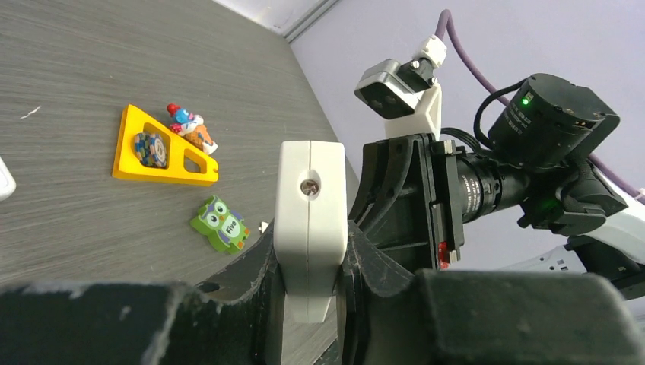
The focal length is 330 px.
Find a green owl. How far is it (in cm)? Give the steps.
Position in the image: (218, 222)
Endpoints: (209, 240), (236, 212)
Size in the image = sqrt((236 - 209)^2 + (240 - 212)^2) = 39 px
Real size: about 5.0 cm
Distance from the camera = focal length * real size / size in the image = 330 * 5.0 / 39 = 42.3 cm
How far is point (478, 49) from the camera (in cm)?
75.8
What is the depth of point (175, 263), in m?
0.35
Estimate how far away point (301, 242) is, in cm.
9.2
